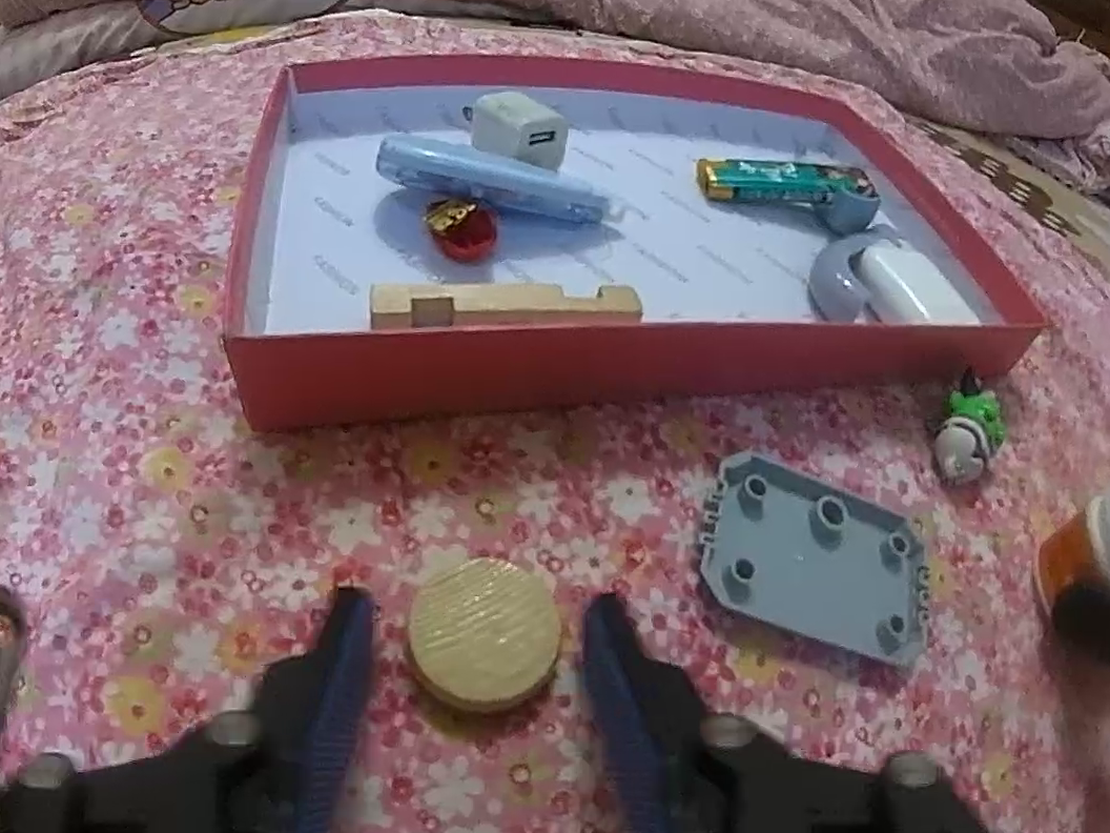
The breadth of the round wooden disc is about 29 mm.
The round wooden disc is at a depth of 121 mm.
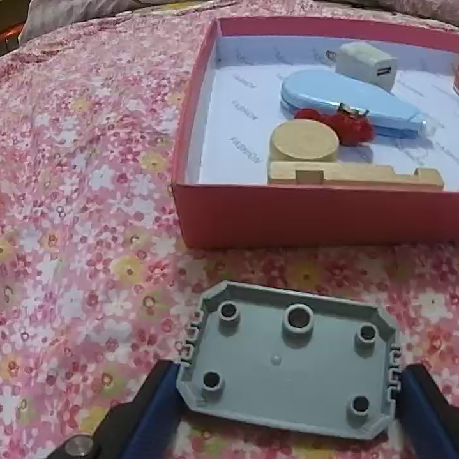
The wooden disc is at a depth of 167 mm.
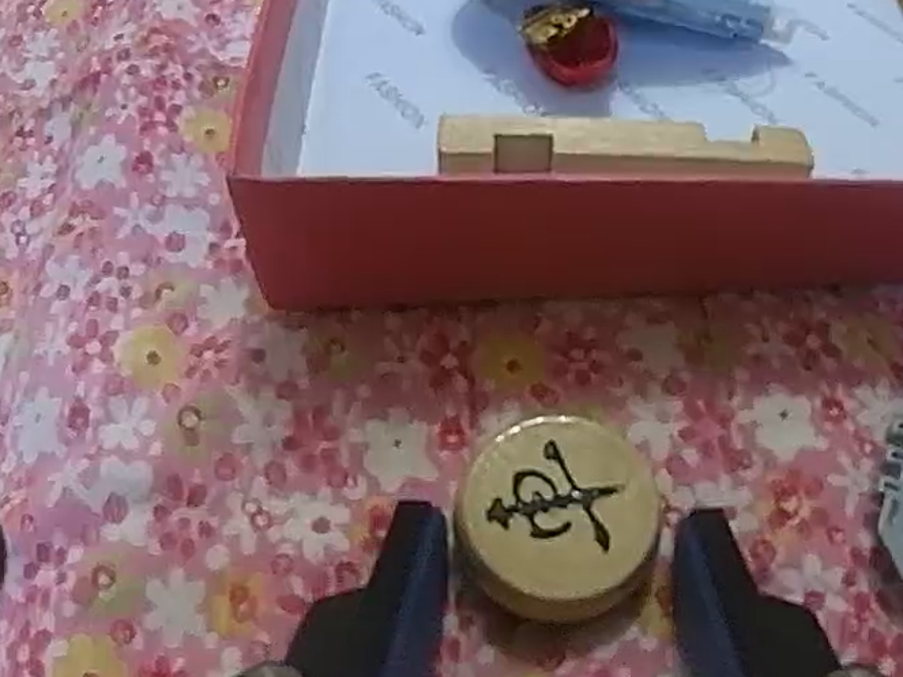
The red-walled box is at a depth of 131 mm.
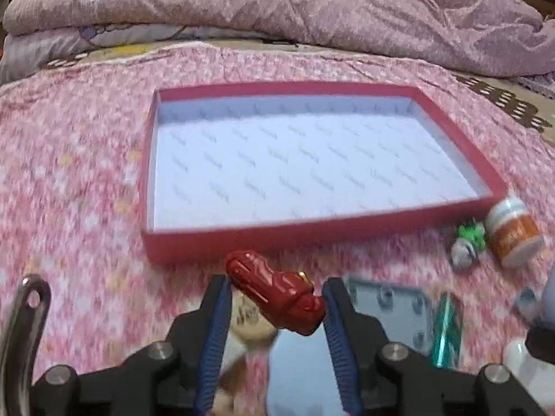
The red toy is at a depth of 111 mm.
